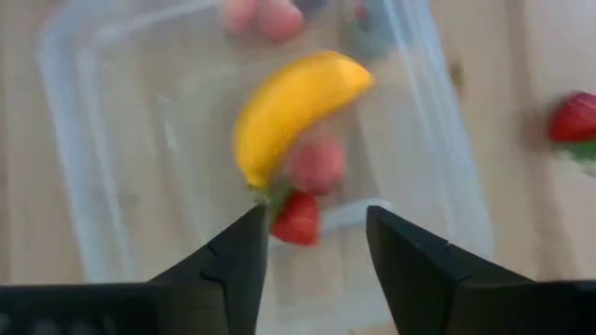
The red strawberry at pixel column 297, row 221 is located 5.8 centimetres from the end effector's fingertips.
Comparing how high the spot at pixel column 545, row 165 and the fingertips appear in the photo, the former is higher.
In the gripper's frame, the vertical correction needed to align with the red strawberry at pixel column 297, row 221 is 3.0 centimetres down.
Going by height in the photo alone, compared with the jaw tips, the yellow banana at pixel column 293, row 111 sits higher.
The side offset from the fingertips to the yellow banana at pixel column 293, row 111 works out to 1.2 centimetres left.
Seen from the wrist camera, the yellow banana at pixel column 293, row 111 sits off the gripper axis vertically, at 2.6 centimetres up.
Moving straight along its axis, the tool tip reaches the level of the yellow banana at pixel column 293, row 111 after 6.9 centimetres.
